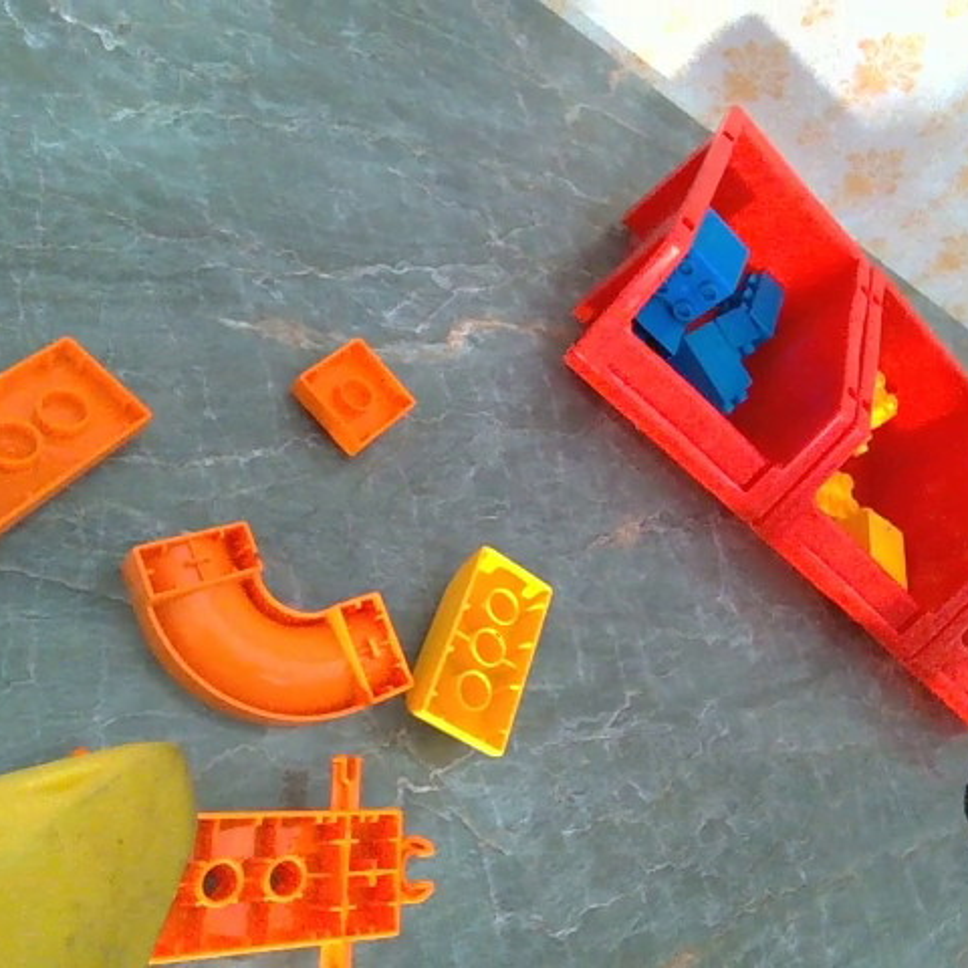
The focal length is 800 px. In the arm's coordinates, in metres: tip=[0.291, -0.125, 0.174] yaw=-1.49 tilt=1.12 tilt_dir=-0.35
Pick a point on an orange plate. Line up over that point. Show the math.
Orange plate: at (13, 442)
Going straight down, the gripper lands at: (175, 856)
Error right in the image: about -0.065 m
Error up in the image: about 0.097 m
Image right, in the arm's axes = (cos(yaw), sin(yaw)) = (cos(-1.49), sin(-1.49)) = (0.081, -0.997)
Image up, in the arm's axes = (-sin(yaw), cos(yaw)) = (0.997, 0.081)
Move = error right * image right + error up * image up = -0.065 * (0.081, -0.997) + 0.097 * (0.997, 0.081) = (0.091, 0.073) m
New position = tip + move = (0.291, -0.125) + (0.091, 0.073) = (0.382, -0.052) m
Length of the move = sqrt(0.091^2 + 0.073^2) = 0.117 m
Lined up already (within 0.02 m)? 0.117 >= 0.02, so no
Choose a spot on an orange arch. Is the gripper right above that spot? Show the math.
Orange arch: at (255, 656)
Going straight down, the gripper lands at: (175, 856)
Error right in the image: about 0.007 m
Error up in the image: about 0.053 m
Image right, in the arm's axes = (cos(yaw), sin(yaw)) = (cos(-1.49), sin(-1.49)) = (0.081, -0.997)
Image up, in the arm's axes = (-sin(yaw), cos(yaw)) = (0.997, 0.081)
Move = error right * image right + error up * image up = 0.007 * (0.081, -0.997) + 0.053 * (0.997, 0.081) = (0.053, -0.003) m
New position = tip + move = (0.291, -0.125) + (0.053, -0.003) = (0.344, -0.128) m
Length of the move = sqrt(0.053^2 + (-0.003)^2) = 0.053 m
Lined up (within 0.02 m)? 0.053 >= 0.02, so no
